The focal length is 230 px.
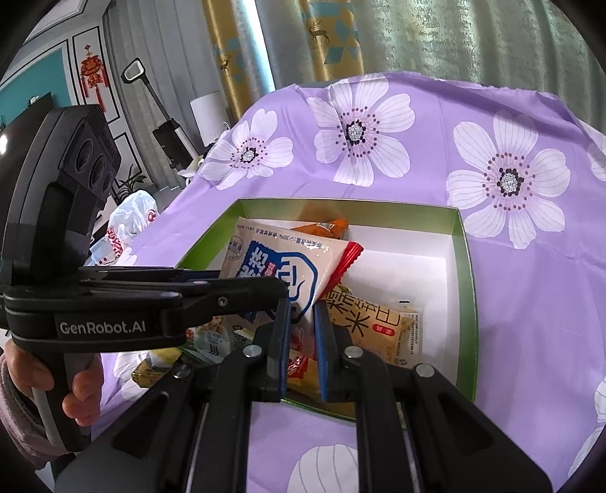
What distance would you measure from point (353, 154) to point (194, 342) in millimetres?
410

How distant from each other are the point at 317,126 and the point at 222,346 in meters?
0.434

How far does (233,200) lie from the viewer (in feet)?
1.428

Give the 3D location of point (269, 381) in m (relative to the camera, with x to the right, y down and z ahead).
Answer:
(-0.011, 0.044, 0.066)

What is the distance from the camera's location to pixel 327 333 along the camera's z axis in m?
0.090

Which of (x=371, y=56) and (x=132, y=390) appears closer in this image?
(x=132, y=390)

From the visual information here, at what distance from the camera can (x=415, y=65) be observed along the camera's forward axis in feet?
1.779

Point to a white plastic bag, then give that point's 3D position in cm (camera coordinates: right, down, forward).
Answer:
[131,220], at (-61.0, -9.6, 65.0)

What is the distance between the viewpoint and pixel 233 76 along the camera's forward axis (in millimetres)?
869

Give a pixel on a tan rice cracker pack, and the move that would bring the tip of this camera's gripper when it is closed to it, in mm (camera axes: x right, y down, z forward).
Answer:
(375, 325), offset (48, 18, 20)

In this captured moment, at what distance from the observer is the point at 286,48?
2.259 feet

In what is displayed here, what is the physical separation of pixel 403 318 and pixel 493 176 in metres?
0.305

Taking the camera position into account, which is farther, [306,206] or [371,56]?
[371,56]

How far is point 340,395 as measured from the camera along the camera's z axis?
0.064 meters

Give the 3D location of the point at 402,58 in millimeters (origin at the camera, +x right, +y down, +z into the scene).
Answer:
(331, -636, 535)

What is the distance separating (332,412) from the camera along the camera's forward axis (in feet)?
0.317

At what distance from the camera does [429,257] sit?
0.243 m

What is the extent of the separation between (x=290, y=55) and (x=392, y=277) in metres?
0.959

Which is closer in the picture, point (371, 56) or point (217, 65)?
point (371, 56)
